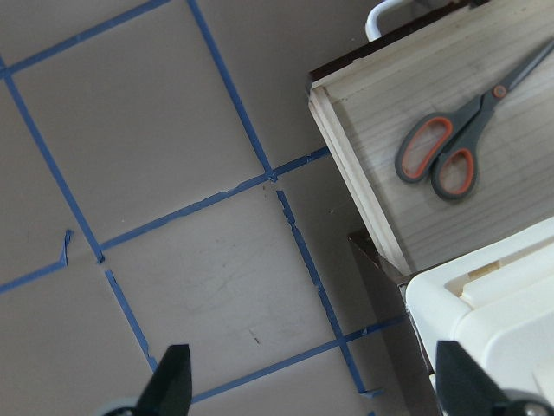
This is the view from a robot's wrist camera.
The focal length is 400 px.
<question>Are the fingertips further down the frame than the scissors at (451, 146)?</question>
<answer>yes</answer>
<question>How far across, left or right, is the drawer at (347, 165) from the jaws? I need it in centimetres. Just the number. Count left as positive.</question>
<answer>-5.2</answer>
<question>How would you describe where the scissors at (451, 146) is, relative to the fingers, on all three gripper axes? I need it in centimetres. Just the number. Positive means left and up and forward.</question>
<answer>-15.4, 9.2, 24.7</answer>
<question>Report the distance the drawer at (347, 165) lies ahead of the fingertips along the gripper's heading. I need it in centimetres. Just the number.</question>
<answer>23.8</answer>
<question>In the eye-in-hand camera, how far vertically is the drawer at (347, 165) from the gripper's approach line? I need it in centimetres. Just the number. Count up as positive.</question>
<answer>7.4</answer>
